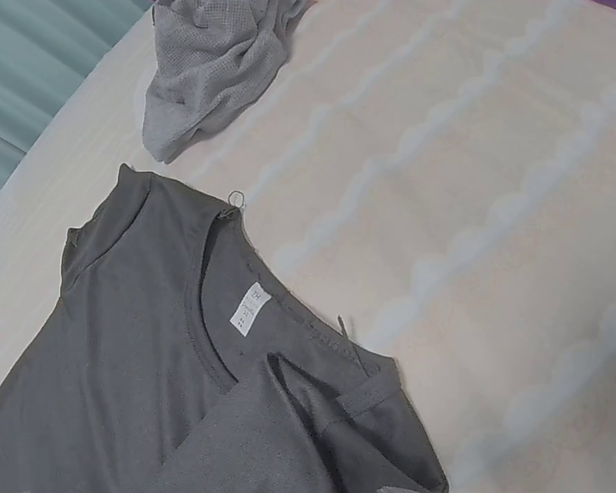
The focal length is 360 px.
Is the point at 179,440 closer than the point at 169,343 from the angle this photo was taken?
Yes

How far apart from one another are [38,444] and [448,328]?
14.80 inches

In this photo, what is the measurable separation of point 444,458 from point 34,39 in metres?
1.674

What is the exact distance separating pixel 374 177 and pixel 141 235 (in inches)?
8.71

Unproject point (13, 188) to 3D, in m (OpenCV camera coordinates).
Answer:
(-0.912, -0.233, 0.912)

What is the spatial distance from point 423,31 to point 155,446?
37.6cm

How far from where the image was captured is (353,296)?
8.08 inches

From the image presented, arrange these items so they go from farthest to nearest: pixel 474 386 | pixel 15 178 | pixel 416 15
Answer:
pixel 15 178
pixel 416 15
pixel 474 386

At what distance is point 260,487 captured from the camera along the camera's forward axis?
15.2 cm

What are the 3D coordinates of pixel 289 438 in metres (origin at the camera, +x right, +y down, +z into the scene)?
(-0.005, 0.090, 0.159)

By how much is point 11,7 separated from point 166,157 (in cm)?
133.9

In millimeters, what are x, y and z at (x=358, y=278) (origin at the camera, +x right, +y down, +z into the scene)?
(29, 18, 210)

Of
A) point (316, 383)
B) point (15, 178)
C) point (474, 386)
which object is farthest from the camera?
point (15, 178)

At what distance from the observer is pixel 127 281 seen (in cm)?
30.4

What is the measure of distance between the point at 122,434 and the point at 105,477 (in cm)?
3.8

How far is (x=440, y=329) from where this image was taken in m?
0.174

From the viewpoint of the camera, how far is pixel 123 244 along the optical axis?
0.337 metres

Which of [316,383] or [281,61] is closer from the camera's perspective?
[316,383]

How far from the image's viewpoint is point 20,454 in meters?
0.262

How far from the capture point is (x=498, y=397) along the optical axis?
0.147m

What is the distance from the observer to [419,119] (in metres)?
0.245

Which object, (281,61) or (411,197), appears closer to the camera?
(411,197)

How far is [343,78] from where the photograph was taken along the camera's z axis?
305mm
